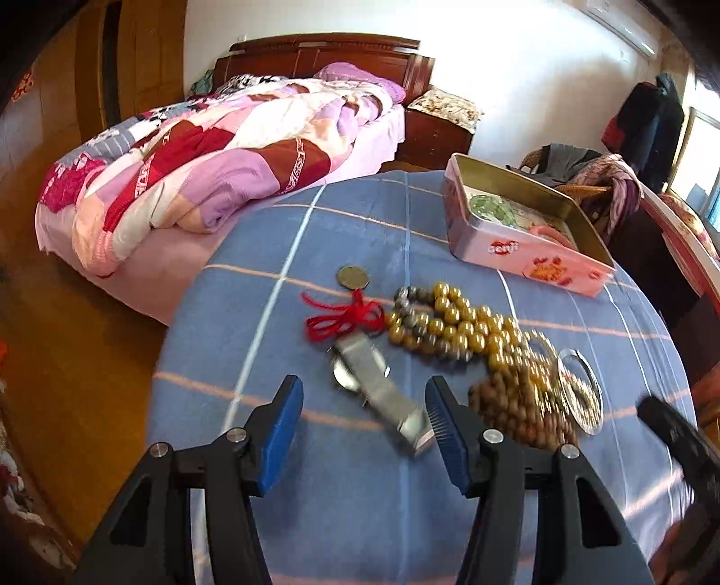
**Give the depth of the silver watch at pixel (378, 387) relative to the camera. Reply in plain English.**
Somewhere near 13.8 cm.

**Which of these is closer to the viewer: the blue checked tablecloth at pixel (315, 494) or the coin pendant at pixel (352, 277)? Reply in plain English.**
That's the blue checked tablecloth.

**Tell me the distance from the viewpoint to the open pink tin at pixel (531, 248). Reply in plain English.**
It's roughly 20.8 cm from the lens.

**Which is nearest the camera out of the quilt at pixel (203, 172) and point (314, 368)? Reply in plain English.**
Point (314, 368) sits closer.

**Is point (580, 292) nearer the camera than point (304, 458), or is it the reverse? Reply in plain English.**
Point (304, 458) is closer to the camera.

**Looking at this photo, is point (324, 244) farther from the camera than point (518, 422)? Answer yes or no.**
Yes.

